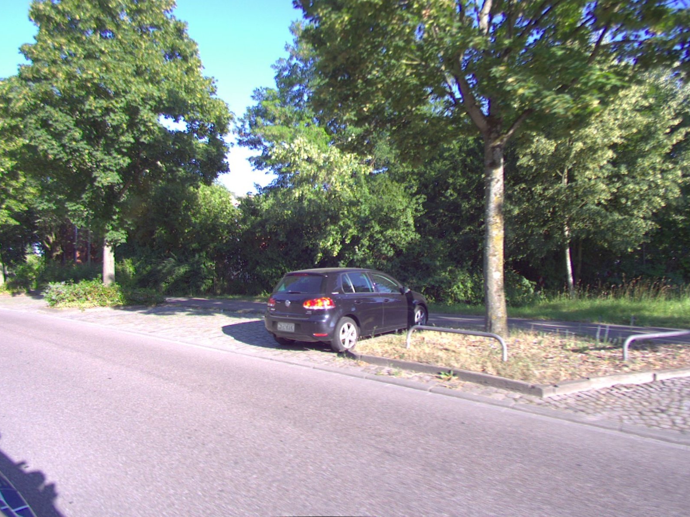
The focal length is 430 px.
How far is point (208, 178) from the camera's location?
1867 centimetres

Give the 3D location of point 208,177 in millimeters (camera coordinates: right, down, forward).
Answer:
(-5987, -3468, 18630)

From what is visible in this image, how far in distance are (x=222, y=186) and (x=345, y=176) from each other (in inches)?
419

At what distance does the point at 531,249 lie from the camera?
1633 cm

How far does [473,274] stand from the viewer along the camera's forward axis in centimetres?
1549

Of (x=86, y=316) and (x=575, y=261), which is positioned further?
(x=575, y=261)

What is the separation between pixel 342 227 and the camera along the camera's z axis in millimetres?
17188

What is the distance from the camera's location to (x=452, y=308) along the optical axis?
13.6m

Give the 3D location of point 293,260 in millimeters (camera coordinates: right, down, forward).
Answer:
(-2332, 79, 19397)

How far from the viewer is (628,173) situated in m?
12.6

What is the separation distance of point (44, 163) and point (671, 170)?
22304mm

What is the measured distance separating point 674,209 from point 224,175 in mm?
15363

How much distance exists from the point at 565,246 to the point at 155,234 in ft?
64.3

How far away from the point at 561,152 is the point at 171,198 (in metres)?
18.4

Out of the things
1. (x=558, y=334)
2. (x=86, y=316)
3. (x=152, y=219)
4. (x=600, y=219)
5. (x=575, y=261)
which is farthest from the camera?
(x=152, y=219)

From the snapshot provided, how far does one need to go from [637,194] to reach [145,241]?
75.6ft

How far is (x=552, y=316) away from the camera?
11.3 metres

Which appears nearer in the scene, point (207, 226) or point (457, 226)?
point (457, 226)

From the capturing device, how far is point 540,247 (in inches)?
631

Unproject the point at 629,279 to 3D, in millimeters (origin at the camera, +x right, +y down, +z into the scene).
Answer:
(10262, 744, 16035)

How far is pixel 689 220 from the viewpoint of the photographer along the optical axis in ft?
49.3

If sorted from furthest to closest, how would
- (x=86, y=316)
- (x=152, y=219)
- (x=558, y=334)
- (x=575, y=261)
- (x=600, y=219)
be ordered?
(x=152, y=219), (x=575, y=261), (x=86, y=316), (x=600, y=219), (x=558, y=334)

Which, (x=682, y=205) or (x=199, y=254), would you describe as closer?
(x=682, y=205)
